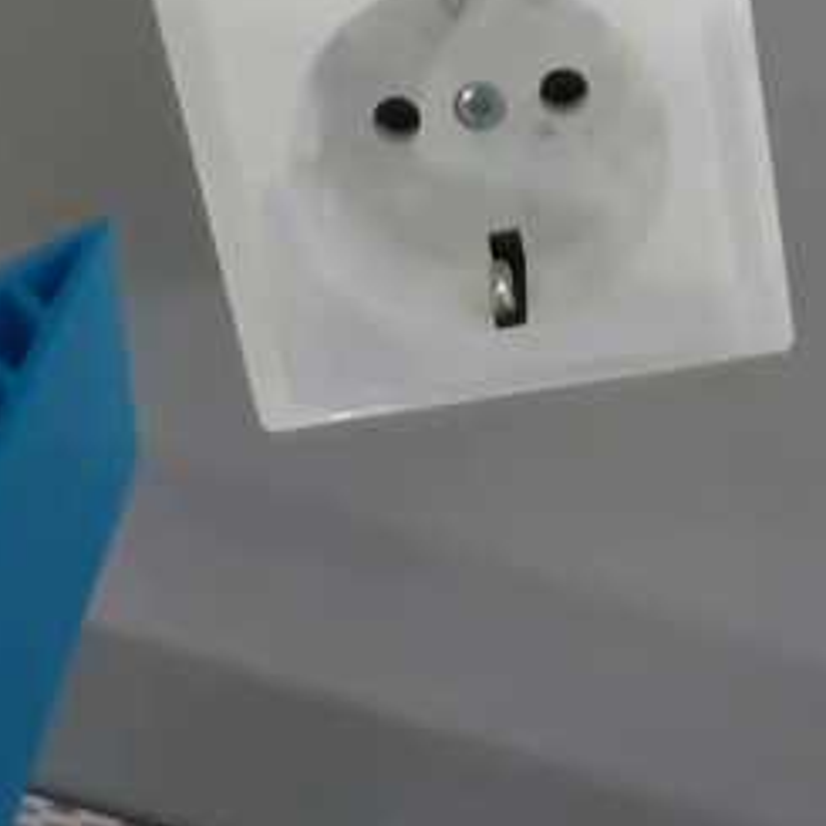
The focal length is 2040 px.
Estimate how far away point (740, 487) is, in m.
0.281
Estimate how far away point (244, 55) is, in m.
0.205
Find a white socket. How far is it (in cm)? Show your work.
Position in the image: (456, 21)
Edges: (191, 128), (750, 38)
Size in the image = √((750 - 191)² + (128 - 38)²) = 566 px
Real size ≈ 5.8 cm
Distance = focal length · real size / size in the image = 2040 · 5.8 / 566 = 20.9 cm
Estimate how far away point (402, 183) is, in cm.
22.5
